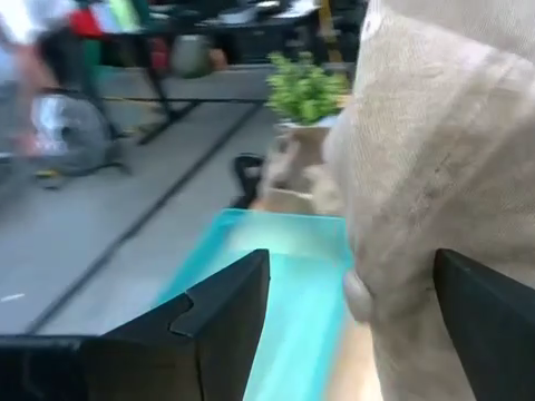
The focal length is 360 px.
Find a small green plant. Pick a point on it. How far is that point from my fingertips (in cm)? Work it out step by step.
Where the fingertips would meet: pixel (355, 266), depth: about 11.0 cm
Small green plant: pixel (308, 89), depth: about 58.7 cm
Forward = object depth - fingertip depth = 58.7 - 11.0 = 47.7 cm
Right of the fingertips: about -3.3 cm
Down from the fingertips: about -20.5 cm
Total distance = sqrt(forward^2 + right^2 + down^2) = sqrt(47.7^2 + (-3.3)^2 + (-20.5)^2) = 52.0 cm
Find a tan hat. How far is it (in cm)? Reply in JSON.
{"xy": [498, 160], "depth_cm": 9.1}
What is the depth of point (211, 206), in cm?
210.6
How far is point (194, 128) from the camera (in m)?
3.000
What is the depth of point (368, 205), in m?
0.101
